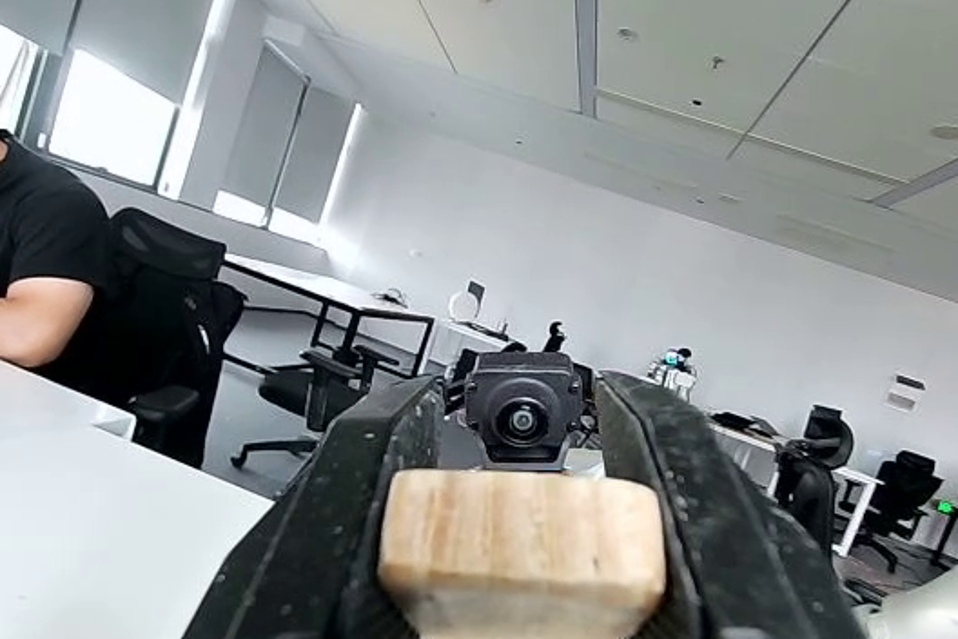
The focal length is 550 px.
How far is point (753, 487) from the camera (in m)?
0.064
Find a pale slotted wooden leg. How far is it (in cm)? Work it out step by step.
Pixel: (519, 572)
Edge pixels: (381, 580), (662, 588)
Apparent span = sqrt((662 - 381)^2 + (588 - 580)^2) = 281 px
True span ≈ 3.0 cm
Depth = focal length * true span / apparent span = 550 * 3.0 / 281 = 5.9 cm
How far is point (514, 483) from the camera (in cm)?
6.4
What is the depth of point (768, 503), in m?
0.062
